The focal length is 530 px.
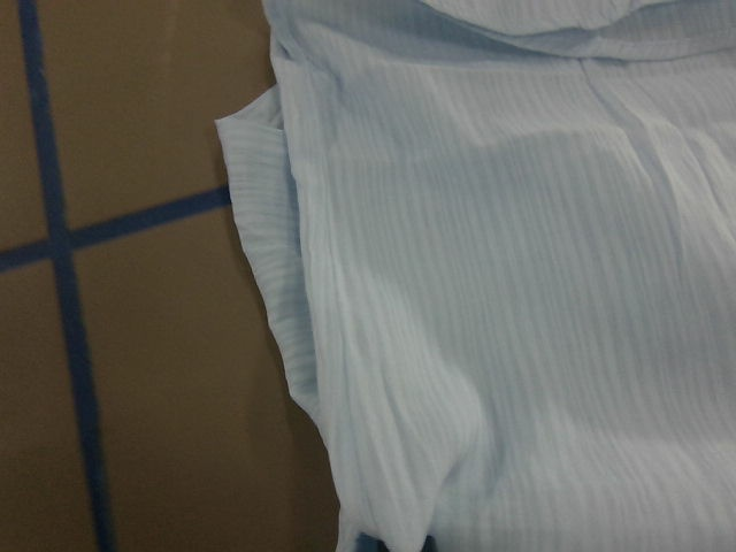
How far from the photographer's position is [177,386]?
213 mm

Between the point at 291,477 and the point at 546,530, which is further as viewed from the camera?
the point at 291,477

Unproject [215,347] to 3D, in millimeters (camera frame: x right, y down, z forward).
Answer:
(-62, 28, 216)

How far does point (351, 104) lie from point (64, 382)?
16.8 cm

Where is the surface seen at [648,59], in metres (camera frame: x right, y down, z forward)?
(0.131, -0.103, 0.250)

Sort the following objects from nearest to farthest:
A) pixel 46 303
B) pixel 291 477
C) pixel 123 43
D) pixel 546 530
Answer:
pixel 546 530, pixel 291 477, pixel 46 303, pixel 123 43

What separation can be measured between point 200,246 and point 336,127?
7.9cm

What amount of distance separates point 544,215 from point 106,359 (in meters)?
0.188

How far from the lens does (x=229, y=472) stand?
0.203 m

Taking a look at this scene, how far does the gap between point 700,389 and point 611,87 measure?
0.137 metres

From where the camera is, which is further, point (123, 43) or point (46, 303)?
point (123, 43)

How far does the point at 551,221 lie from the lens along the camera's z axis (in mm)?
219

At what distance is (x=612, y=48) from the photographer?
249 millimetres

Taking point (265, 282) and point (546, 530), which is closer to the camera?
point (546, 530)

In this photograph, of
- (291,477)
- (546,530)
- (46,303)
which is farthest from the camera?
(46,303)

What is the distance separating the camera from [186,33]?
0.262 meters

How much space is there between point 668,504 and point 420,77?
192 millimetres

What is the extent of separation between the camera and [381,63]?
9.49 inches

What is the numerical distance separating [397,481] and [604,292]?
11.3 cm

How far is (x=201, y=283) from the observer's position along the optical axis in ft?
0.736

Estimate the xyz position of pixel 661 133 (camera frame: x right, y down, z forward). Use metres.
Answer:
(0.127, -0.063, 0.232)

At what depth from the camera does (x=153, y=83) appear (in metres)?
0.254

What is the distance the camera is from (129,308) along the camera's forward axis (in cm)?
22.2
